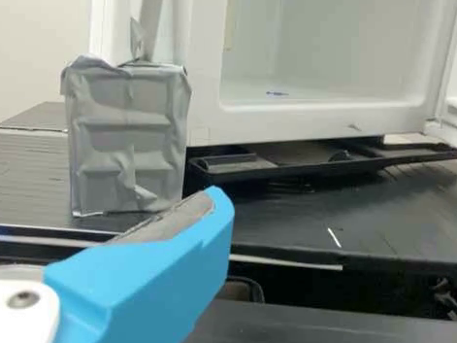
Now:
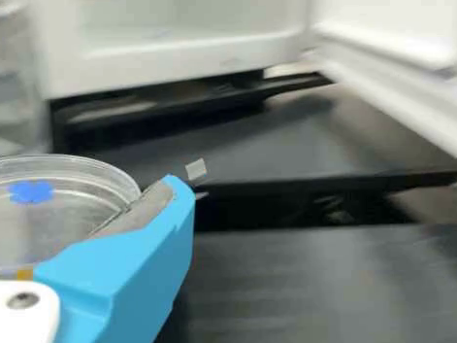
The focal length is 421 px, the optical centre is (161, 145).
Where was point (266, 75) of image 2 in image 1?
[384, 142]
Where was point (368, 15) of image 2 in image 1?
out of view
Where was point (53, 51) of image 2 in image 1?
[194, 105]
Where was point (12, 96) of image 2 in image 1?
[161, 146]
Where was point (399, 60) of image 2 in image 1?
out of view
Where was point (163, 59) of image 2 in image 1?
[289, 119]
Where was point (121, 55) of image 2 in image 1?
[252, 113]
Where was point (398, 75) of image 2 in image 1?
out of view
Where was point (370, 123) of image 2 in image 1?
out of view
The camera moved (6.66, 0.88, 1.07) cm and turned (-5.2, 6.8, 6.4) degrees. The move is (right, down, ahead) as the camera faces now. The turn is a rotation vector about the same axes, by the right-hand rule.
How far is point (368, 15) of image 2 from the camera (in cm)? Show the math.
Same point in image 1: out of view, so can't triangulate
Depth by eye ~ 33.2 cm
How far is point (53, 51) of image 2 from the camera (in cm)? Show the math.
Same point in image 1: (194, 105)
Lens distortion: small
Without the rotation = (194, 105) rotated by (5.2, -6.8, -6.4) degrees = (137, 65)
Shift in x = 137 - 53 = 84 px
Pixels from centre = 137 - 161 = -24 px
Depth = (focal length * move right - pixels from centre * move ahead) / shift = (421 * 6.66 - (-24) * 1.07) / 84 = (2803.86 - (-25.68)) / 84 = 2829.54 / 84 = 33.7 cm
